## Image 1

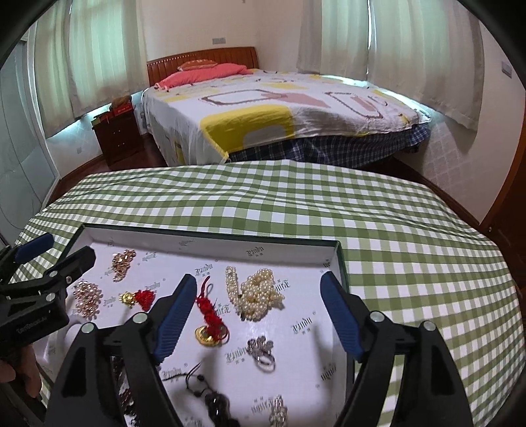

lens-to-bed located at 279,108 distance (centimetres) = 40.8
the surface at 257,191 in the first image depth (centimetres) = 30.9
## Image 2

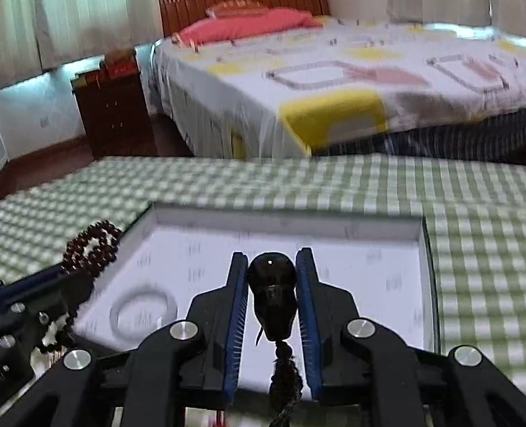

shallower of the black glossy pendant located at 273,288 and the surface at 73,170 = black glossy pendant located at 273,288
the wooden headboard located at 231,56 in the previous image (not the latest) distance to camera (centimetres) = 182.3
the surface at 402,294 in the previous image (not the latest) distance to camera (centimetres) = 16.1
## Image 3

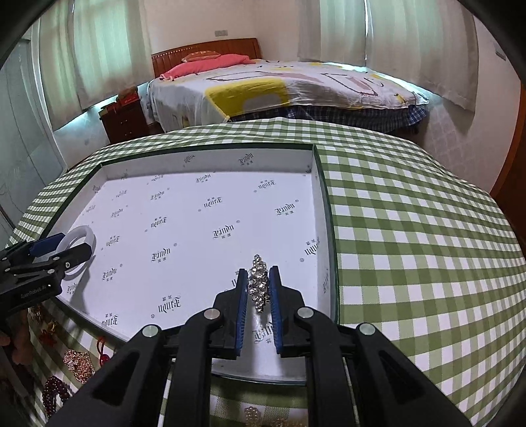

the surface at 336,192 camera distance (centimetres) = 20.0
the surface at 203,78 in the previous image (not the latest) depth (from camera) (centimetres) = 101.3
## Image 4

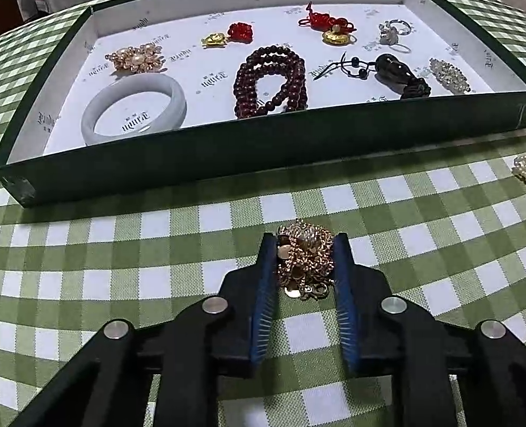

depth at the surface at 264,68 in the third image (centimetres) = 77.5
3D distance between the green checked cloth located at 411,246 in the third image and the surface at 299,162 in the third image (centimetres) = 14.9
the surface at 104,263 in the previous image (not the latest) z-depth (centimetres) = 15.7
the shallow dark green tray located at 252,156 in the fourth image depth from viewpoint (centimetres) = 14.8
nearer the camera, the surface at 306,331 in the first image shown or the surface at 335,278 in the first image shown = surface at 335,278 in the first image shown
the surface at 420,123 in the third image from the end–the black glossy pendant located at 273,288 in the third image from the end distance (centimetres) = 69.8
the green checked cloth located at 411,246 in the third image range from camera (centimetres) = 14.5
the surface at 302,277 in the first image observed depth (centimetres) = 18.6
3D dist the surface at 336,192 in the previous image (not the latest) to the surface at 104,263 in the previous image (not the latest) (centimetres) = 25.3
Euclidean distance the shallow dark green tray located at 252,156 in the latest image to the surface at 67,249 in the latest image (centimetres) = 10.5
